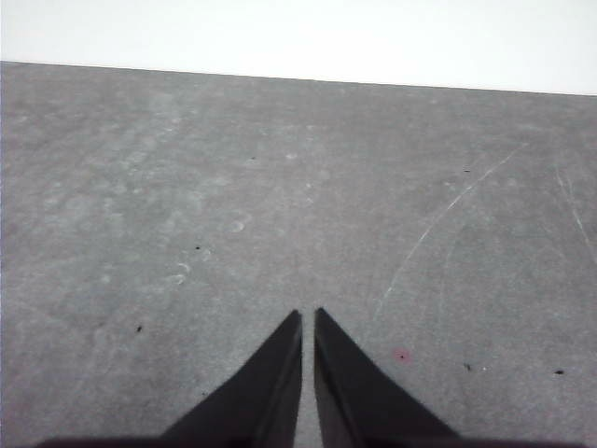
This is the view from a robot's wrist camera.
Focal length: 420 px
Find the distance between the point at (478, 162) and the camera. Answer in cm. It's about 45.4 cm away.
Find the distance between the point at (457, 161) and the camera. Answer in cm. It's about 45.7 cm away.
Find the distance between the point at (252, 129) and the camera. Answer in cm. It's about 50.6 cm away.
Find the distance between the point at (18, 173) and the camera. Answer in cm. It's about 40.1 cm away.
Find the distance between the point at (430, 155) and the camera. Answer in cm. It's about 46.5 cm away.
